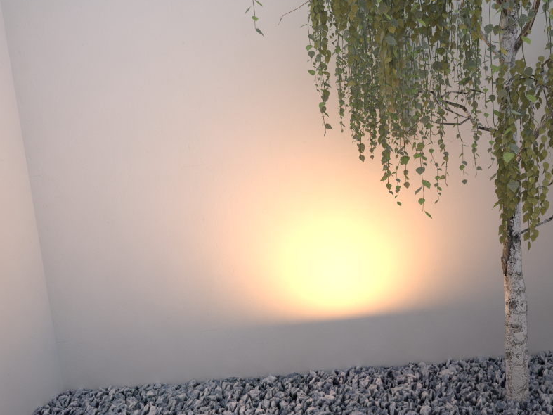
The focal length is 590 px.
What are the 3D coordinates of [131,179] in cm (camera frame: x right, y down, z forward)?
(-72, -13, 331)

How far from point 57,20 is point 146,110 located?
583mm

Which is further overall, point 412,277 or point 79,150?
point 79,150

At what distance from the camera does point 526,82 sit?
62.5 inches

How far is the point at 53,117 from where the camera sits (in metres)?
3.36

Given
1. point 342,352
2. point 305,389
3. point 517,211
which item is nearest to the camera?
point 517,211

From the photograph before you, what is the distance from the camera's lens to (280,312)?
3.23m

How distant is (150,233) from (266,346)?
85 centimetres

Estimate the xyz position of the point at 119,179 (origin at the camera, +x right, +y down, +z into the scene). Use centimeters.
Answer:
(-78, -13, 332)

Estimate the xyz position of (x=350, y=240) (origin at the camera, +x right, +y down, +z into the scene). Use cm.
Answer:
(38, 17, 313)

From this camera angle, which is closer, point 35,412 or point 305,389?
point 305,389

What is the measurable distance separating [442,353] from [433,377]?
0.22 meters

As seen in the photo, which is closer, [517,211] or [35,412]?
[517,211]

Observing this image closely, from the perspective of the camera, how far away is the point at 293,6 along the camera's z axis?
307 cm

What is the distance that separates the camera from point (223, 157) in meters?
3.21

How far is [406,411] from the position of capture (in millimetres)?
2563

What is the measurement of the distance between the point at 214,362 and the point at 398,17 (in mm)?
2272

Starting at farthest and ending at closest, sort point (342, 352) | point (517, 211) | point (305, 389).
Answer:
point (342, 352), point (305, 389), point (517, 211)

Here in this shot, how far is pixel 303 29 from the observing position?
3.07 meters

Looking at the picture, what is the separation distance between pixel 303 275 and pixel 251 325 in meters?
0.39

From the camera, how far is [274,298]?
3.23 metres

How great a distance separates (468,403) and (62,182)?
233 centimetres

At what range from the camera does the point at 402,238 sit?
3072 mm
